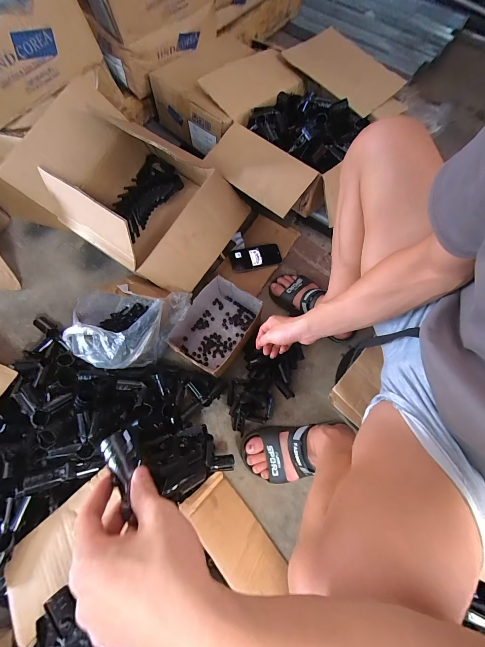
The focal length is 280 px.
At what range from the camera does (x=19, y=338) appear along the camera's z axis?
770 mm

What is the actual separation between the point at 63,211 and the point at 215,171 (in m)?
0.385

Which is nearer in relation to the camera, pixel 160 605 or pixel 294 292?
pixel 160 605

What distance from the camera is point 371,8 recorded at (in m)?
1.150

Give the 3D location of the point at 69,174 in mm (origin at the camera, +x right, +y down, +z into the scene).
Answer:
(-471, -414, 777)

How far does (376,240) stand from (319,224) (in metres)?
0.419

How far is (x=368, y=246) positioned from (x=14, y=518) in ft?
2.585

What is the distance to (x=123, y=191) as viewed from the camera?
0.837m

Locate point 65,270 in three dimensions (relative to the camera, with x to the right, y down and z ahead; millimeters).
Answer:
(-495, -153, 811)

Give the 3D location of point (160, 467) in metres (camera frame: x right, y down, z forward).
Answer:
(-0.160, 0.283, 0.584)

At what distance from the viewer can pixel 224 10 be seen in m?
0.875

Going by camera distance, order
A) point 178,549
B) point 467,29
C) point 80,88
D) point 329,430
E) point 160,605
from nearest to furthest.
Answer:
1. point 160,605
2. point 178,549
3. point 329,430
4. point 80,88
5. point 467,29

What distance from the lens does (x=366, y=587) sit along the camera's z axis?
22.0 cm

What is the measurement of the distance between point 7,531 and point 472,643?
66.2 cm

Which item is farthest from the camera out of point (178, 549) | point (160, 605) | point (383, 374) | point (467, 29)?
point (467, 29)

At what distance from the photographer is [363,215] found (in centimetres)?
45.9

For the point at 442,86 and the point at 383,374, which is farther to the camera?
the point at 442,86

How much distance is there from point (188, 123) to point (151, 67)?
0.197 meters

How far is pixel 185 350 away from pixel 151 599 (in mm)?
571

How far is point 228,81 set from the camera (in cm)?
77.2

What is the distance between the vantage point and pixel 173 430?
629mm

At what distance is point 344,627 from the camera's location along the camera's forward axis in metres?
0.188

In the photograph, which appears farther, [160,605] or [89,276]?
[89,276]
